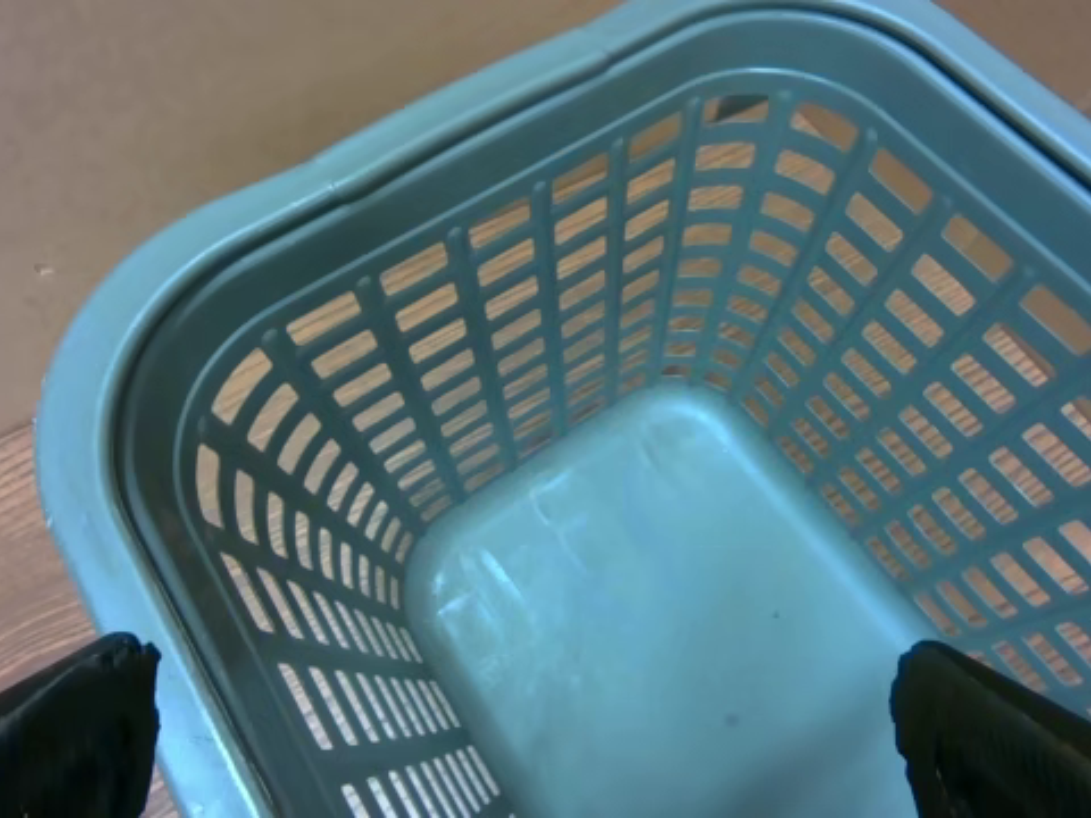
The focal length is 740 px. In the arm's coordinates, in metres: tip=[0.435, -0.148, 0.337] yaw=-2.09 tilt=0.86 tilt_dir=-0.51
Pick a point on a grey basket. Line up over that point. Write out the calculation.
Grey basket: at (573, 341)
Spot straight below the gripper: (547, 726)
Error right in the image: about 0.011 m
Error up in the image: about 0.168 m
Image right, in the arm's axes = (cos(yaw), sin(yaw)) = (cos(-2.09), sin(-2.09)) = (-0.496, -0.868)
Image up, in the arm's axes = (-sin(yaw), cos(yaw)) = (0.868, -0.496)
Move = error right * image right + error up * image up = 0.011 * (-0.496, -0.868) + 0.168 * (0.868, -0.496) = (0.140, -0.093) m
Goal = tip + move = (0.435, -0.148) + (0.140, -0.093) = (0.575, -0.241) m
Length of the move = sqrt(0.140^2 + (-0.093)^2) = 0.168 m
Lined up to begin with (within 0.02 m)? 0.168 >= 0.02, so no
